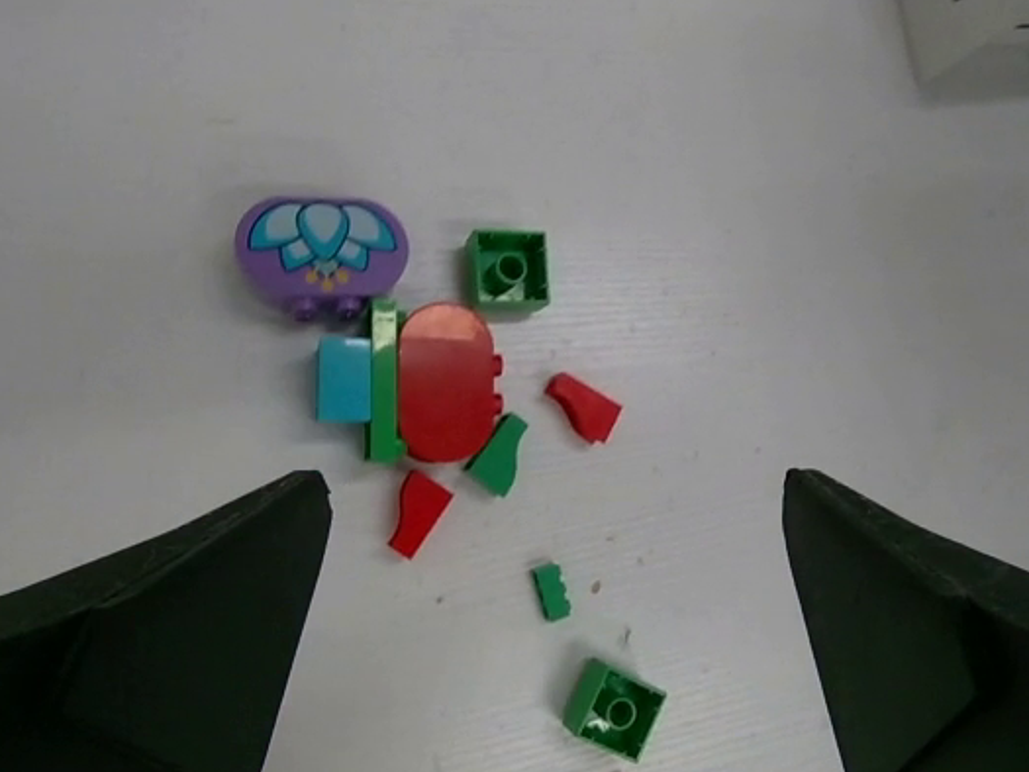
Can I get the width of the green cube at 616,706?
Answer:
3.6 centimeters
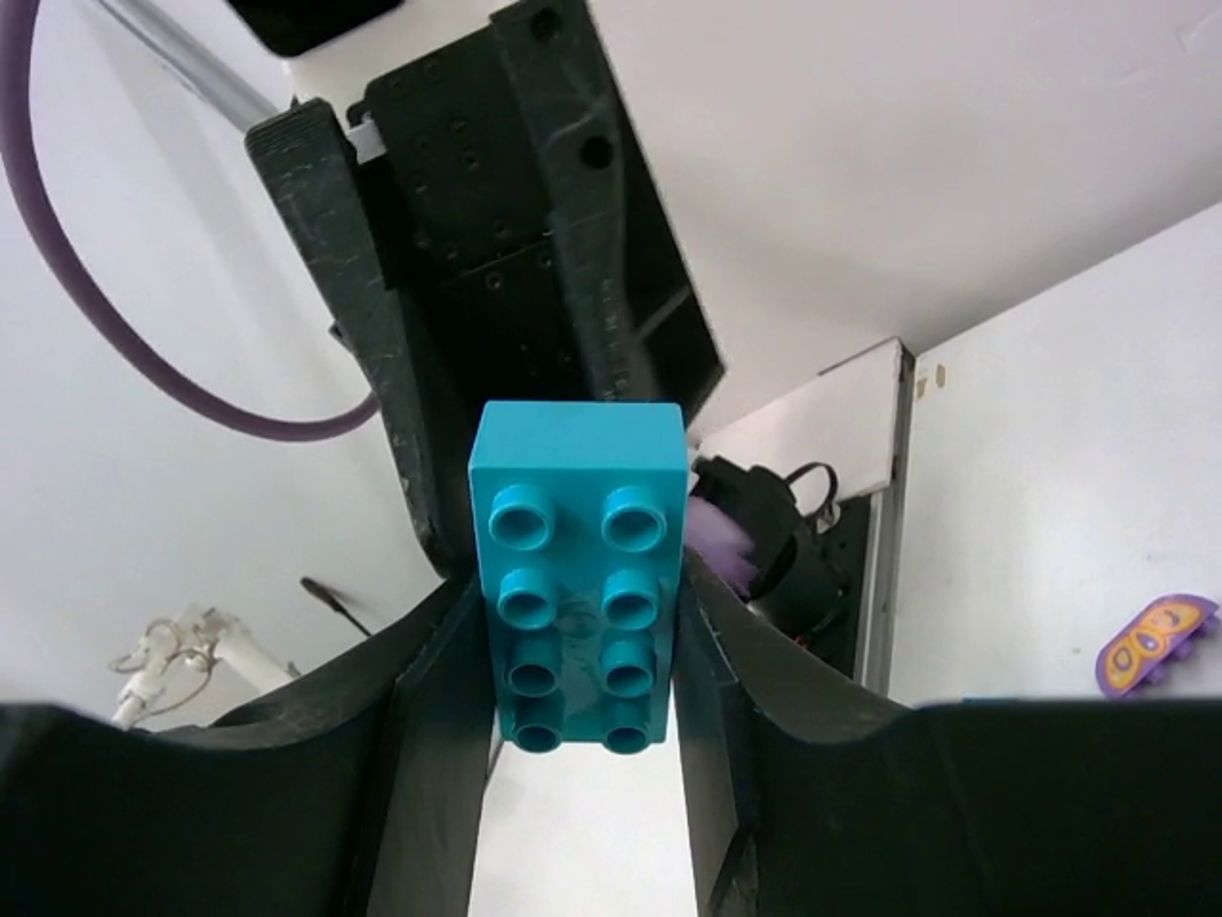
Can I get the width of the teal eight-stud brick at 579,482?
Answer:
3.1 centimeters
